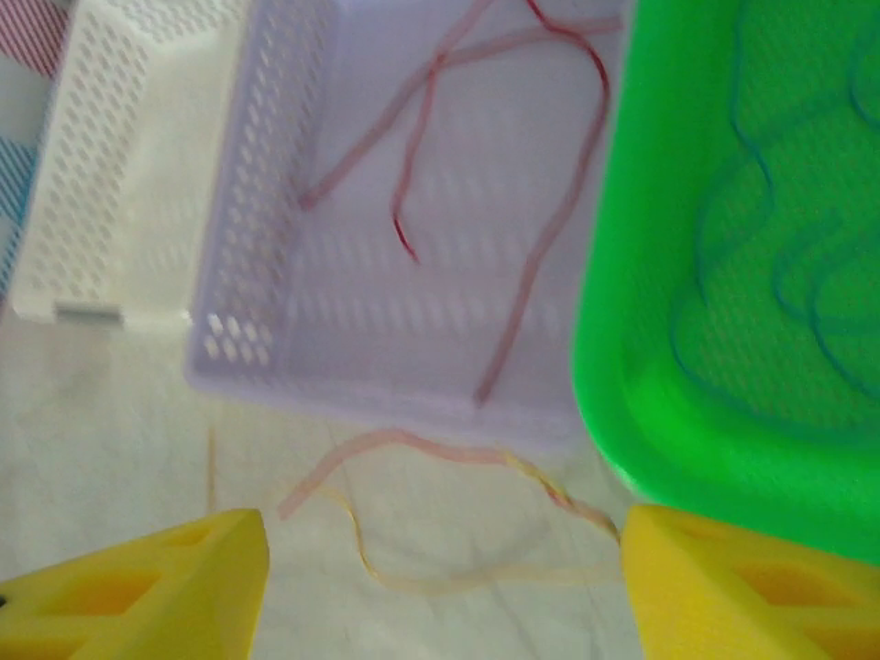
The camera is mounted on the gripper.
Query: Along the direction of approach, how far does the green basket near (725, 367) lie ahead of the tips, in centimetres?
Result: Roughly 17.8 centimetres
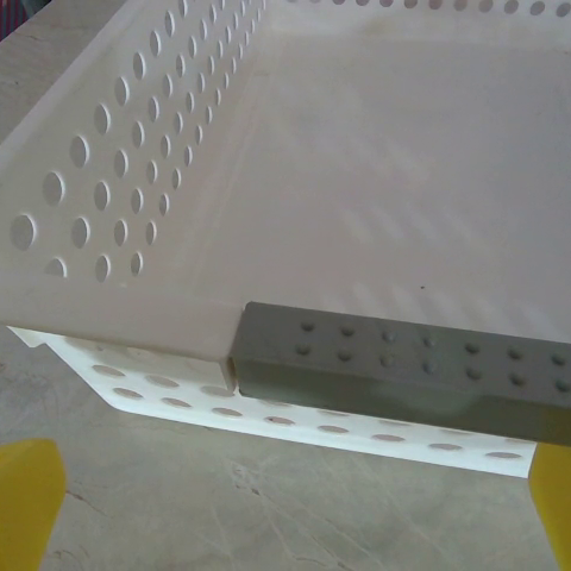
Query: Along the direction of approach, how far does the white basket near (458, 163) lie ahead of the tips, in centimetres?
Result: Roughly 15.7 centimetres
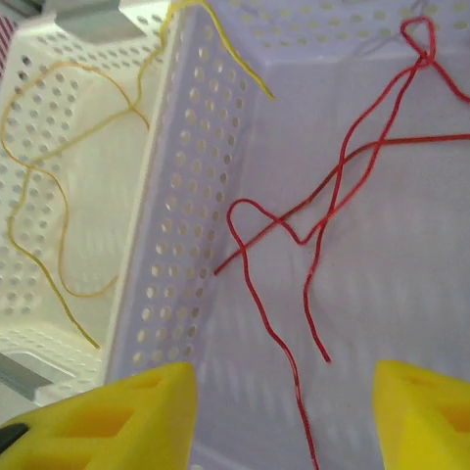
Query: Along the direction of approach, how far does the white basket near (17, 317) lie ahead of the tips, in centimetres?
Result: Roughly 23.5 centimetres
